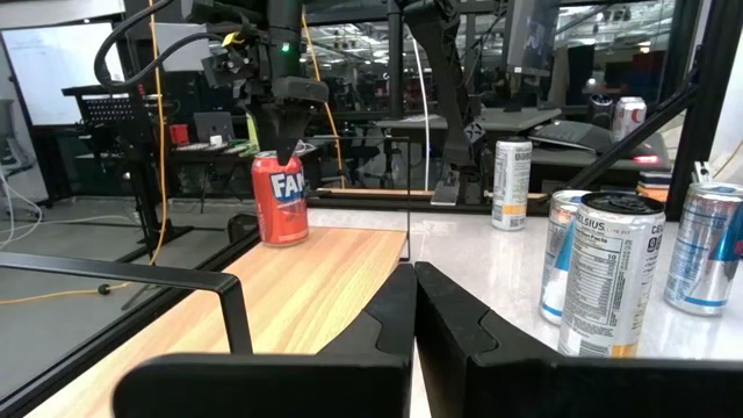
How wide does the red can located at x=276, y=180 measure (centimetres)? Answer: I'd say 6.3 cm.
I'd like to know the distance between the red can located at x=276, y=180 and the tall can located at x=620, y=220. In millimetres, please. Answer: Somewhere around 362 mm.
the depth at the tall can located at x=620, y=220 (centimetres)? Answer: Roughly 25.6 cm from the viewpoint.
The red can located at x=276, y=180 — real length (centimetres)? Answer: I'd say 11.8 cm.
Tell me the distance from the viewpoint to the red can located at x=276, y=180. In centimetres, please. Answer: I'd say 46.7 cm.
